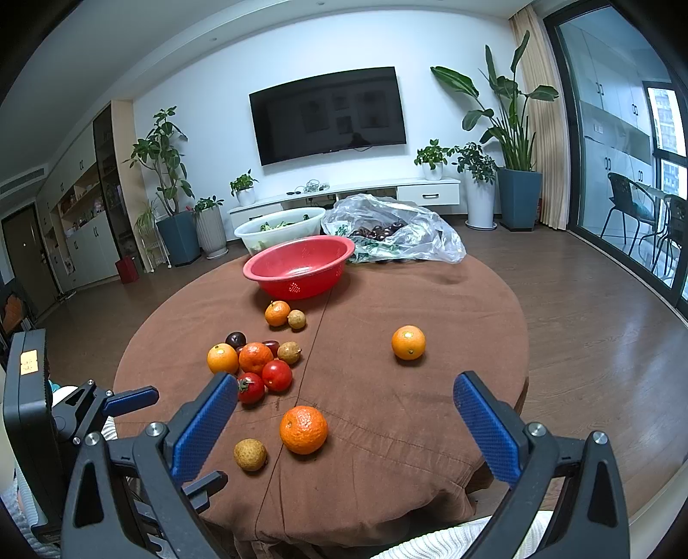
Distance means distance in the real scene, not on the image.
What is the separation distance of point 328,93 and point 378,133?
24.11 inches

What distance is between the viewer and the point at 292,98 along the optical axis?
74.93 inches

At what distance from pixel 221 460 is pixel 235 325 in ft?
0.761

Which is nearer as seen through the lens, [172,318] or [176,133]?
[172,318]

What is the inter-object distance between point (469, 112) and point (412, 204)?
5.500ft

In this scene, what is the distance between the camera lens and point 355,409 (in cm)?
22.7

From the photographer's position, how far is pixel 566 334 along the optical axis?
0.840 metres

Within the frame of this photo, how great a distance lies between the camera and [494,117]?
1.671 metres

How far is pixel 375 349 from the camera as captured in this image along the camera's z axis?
0.297 meters

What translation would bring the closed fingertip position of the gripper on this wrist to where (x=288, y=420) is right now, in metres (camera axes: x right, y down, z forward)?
(-0.046, 0.060, 0.060)

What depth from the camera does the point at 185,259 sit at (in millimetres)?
2466

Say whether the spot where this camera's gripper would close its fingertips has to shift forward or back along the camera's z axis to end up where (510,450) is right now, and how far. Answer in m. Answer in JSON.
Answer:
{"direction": "back", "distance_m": 0.071}

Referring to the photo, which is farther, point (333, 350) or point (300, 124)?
point (300, 124)

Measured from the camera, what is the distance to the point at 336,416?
0.728 feet

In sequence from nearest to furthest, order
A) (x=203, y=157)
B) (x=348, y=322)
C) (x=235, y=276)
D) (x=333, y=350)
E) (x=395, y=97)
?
1. (x=333, y=350)
2. (x=348, y=322)
3. (x=235, y=276)
4. (x=395, y=97)
5. (x=203, y=157)

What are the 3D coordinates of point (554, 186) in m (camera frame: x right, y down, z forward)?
(1.905, -1.023, 1.681)

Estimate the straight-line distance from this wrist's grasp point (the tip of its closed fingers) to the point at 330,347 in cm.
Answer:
18.5

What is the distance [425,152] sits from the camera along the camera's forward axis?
1.843m

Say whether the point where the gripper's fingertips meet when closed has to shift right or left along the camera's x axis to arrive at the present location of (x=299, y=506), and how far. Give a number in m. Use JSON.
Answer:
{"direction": "left", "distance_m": 0.034}

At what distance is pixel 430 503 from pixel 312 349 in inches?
8.51

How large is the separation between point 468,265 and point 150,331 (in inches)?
24.46

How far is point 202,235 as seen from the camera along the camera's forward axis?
2.387 m

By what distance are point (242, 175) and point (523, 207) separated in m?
2.537

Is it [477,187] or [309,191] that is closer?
[477,187]

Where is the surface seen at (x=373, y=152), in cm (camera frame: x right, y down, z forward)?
(26.4, -134.8, 215.4)

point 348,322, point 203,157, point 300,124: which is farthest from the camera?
point 203,157

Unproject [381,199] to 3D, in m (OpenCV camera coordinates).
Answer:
(0.078, -0.213, 0.533)
